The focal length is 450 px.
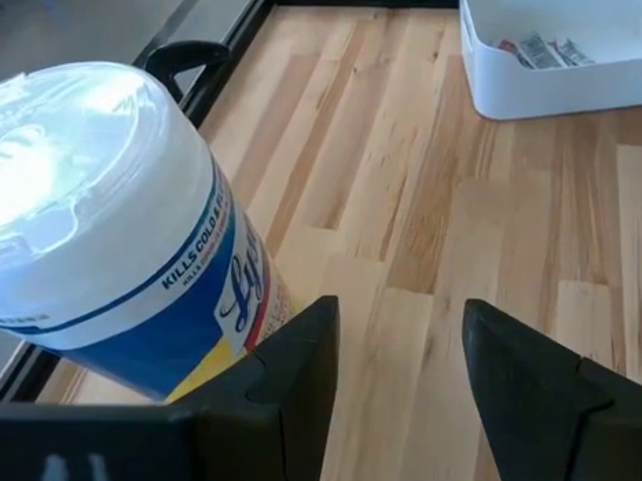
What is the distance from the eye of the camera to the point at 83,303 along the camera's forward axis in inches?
6.17

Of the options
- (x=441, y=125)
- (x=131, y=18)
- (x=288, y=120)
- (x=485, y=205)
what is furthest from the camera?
(x=131, y=18)

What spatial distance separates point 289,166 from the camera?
0.43 m

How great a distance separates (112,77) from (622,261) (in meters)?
0.34

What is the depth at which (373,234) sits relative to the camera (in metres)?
0.37

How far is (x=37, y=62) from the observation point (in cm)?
272.6

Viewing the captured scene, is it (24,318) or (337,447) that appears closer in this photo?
(24,318)

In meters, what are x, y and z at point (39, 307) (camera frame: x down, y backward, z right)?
(0.022, -0.153, -0.090)

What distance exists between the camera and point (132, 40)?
2655 millimetres

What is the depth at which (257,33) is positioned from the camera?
57.3 cm

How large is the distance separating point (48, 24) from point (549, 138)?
3.43m

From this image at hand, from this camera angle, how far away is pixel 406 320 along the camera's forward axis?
323 mm

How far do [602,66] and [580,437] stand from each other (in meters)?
0.39

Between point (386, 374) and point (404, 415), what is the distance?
0.03 m

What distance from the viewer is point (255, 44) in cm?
56.0

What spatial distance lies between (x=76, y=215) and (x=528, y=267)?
294 millimetres

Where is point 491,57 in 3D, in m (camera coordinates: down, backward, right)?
(-0.152, -0.356, 0.141)

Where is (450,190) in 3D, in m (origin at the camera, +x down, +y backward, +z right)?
(-0.044, -0.378, 0.113)

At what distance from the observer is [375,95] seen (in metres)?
0.47

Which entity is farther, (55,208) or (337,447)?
(337,447)

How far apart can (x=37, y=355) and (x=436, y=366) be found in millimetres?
301

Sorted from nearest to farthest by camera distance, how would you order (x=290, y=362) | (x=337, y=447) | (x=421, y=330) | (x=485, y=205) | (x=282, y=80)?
(x=290, y=362) → (x=337, y=447) → (x=421, y=330) → (x=485, y=205) → (x=282, y=80)

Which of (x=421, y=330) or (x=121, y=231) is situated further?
(x=421, y=330)
